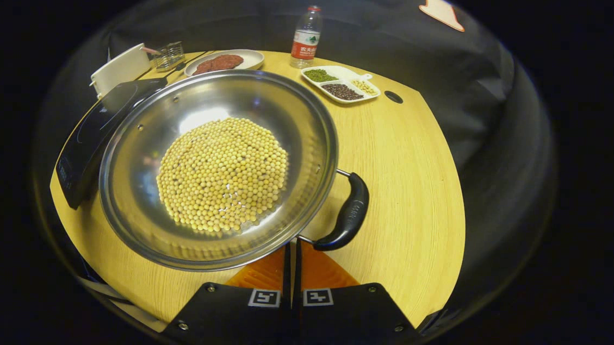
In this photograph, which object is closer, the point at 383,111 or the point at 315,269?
the point at 315,269

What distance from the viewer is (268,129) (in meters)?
0.217

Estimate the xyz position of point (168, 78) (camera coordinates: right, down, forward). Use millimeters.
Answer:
(-375, -299, 294)

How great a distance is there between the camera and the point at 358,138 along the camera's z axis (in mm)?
271

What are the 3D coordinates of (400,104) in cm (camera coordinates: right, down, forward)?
(24.1, -19.4, 36.4)

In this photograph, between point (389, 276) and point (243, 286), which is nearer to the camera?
point (243, 286)

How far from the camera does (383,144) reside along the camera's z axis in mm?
276

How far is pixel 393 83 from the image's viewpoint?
16.75 inches

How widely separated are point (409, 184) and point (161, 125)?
385 millimetres

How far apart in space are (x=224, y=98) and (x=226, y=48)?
0.467 metres

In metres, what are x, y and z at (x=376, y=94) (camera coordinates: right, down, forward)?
(0.161, -0.197, 0.336)

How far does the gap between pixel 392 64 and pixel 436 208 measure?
0.482 meters

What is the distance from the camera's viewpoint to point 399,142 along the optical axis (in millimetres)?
287

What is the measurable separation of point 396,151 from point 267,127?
8.54 inches

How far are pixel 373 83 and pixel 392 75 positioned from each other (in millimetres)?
133

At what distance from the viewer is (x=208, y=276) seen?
13.0 centimetres

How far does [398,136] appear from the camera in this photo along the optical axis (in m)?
0.295

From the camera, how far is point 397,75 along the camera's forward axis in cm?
42.4

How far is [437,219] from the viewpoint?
21.5cm

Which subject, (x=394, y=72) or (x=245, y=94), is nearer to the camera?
(x=245, y=94)

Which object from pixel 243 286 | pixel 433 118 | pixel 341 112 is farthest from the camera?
pixel 433 118

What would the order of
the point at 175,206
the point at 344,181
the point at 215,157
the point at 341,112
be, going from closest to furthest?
1. the point at 175,206
2. the point at 215,157
3. the point at 344,181
4. the point at 341,112

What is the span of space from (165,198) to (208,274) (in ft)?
0.360
